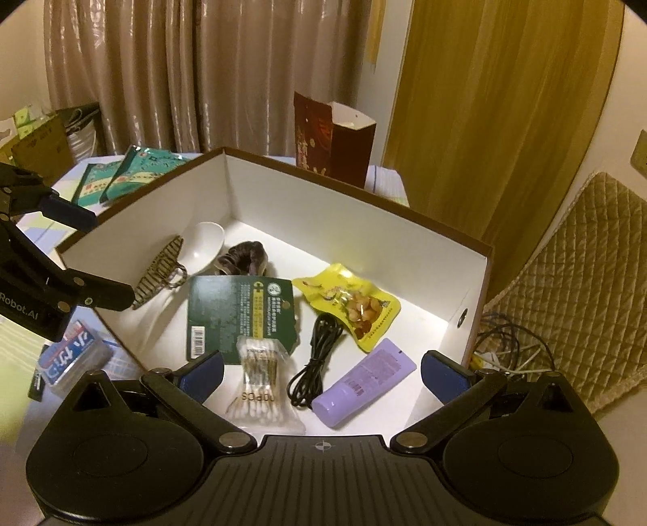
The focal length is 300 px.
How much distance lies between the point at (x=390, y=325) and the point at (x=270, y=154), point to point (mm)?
Best guess: 1327 millimeters.

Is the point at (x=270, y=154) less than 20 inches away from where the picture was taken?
Nope

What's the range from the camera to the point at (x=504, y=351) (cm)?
About 63.1 centimeters.

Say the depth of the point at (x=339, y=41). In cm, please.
Looks like 98.0 centimeters.

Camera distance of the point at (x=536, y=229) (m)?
About 0.667 meters from the camera.

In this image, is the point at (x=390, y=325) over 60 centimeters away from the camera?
Nope

